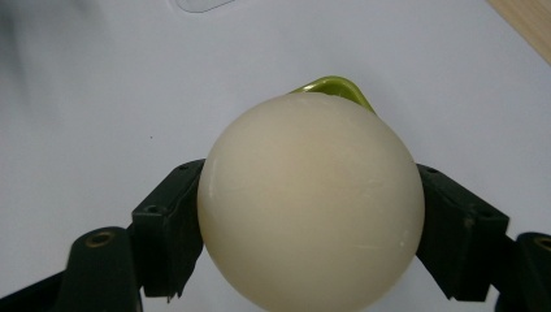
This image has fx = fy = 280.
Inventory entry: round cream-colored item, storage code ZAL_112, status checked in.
Could you tell me how far apart the point at pixel (333, 85) and the surface at (454, 285) really are?
15.7 cm

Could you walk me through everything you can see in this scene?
A smooth, round, cream-colored object sits between two black gripper fingers, above a plain white surface. Part of a shiny green item peeks out from behind it. A rounded edge of something shows at the top, and a tan, wood-like area is visible in the top right corner.

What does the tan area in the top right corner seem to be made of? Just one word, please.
Wood

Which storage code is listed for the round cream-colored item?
The storage code listed is ZAL_112.

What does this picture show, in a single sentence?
It shows a pale, ball-shaped object between the black fingers of a gripper, with a white surface below and a bit of something green behind it.

